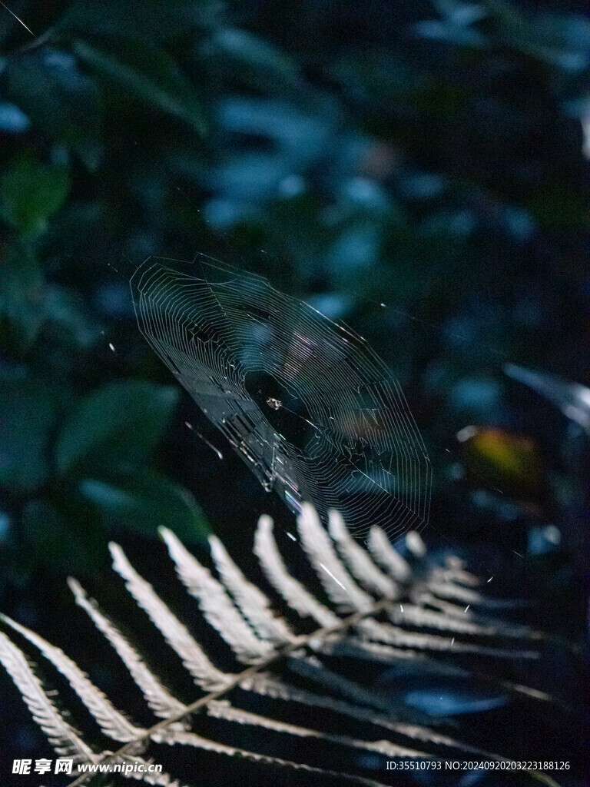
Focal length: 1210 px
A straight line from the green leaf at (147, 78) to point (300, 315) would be 7.6 inches long.
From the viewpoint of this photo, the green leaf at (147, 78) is 27.1 inches away.
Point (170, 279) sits 24.3 inches from the camera.
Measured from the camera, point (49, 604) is 27.5 inches away.
